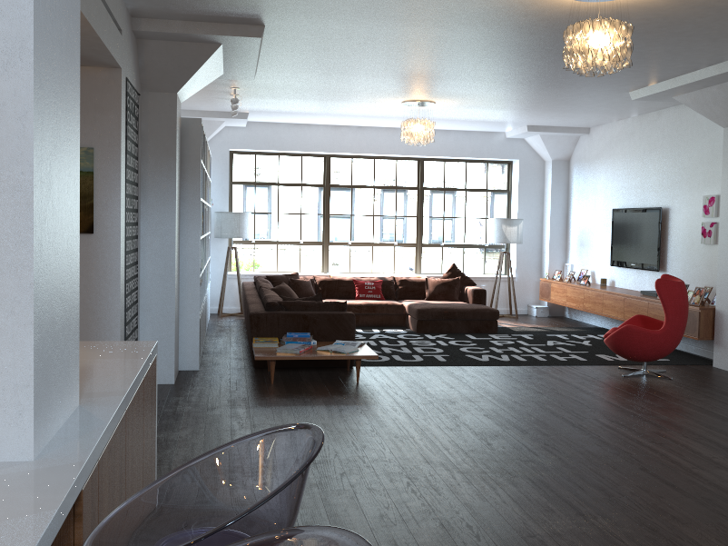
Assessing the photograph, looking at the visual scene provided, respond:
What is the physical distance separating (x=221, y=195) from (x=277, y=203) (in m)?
0.96

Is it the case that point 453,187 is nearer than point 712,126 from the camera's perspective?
No

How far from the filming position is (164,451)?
504cm

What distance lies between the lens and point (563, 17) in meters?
5.89

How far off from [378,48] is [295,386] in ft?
10.1

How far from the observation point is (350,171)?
1317cm

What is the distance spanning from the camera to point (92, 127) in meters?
5.65

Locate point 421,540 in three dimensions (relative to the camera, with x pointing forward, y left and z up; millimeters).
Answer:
(3717, -266, -1229)

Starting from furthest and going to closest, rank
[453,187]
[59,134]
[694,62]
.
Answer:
1. [453,187]
2. [694,62]
3. [59,134]

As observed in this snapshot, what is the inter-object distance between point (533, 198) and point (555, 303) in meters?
1.94

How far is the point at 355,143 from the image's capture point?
1277 centimetres

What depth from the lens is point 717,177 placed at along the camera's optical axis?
9.08m

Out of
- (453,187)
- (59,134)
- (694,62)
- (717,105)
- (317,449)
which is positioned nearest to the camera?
(317,449)

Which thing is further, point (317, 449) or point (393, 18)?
point (393, 18)

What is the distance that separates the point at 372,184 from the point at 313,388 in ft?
21.9

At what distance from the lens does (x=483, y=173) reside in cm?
1354

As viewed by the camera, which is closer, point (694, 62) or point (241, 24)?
point (241, 24)

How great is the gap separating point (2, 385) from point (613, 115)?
10.3 m

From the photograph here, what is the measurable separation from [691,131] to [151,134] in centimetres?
637

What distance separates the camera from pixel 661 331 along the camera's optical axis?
305 inches

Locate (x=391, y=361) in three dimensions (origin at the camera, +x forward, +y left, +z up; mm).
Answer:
(8506, -292, -929)

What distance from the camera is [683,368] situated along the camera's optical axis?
334 inches

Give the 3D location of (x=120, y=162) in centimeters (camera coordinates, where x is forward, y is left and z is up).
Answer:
(570, 172, 78)
